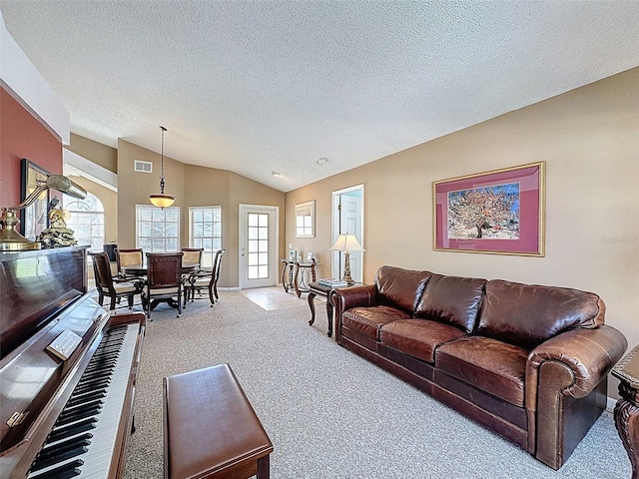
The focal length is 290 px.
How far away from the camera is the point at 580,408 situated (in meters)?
1.78

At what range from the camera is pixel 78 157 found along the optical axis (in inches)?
237

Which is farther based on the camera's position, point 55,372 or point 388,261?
point 388,261

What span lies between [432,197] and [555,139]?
1312mm

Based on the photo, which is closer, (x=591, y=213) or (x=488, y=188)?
(x=591, y=213)

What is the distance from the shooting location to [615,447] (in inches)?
72.1

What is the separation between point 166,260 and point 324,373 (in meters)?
3.25

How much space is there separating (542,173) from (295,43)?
2463mm

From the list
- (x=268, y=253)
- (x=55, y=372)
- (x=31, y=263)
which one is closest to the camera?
(x=55, y=372)

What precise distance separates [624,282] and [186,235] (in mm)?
7424

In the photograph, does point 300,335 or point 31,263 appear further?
point 300,335

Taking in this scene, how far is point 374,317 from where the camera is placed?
3029 mm

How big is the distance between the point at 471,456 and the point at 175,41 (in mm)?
3907

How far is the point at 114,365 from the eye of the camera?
4.47 feet

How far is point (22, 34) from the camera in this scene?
2.74m

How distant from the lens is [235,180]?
7016mm

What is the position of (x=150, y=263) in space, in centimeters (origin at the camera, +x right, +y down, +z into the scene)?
(-264, 38, 452)

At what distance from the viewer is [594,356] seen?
5.39ft

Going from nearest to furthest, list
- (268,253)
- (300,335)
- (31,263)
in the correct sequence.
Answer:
(31,263) < (300,335) < (268,253)

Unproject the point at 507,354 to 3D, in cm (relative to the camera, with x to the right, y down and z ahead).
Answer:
(132, 81, 204)

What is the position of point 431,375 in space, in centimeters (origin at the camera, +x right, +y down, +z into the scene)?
(90, 110, 233)

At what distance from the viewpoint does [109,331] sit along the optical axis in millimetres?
1886

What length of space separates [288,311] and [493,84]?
417cm
